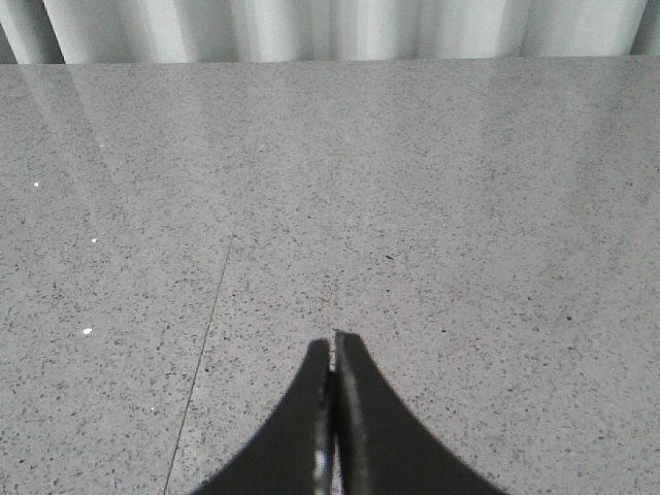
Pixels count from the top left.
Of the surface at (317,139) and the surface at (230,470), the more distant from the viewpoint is the surface at (317,139).
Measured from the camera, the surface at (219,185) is 45.3 cm away.
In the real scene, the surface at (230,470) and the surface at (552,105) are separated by 56.5 cm, point to point.
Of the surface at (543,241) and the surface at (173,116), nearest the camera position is the surface at (543,241).
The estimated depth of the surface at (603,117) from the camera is 52.3 cm.
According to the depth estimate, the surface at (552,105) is 54.4 cm from the camera.
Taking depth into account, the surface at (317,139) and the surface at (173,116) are 16.3 cm apart.
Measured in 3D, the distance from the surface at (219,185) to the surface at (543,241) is 27.4 cm.
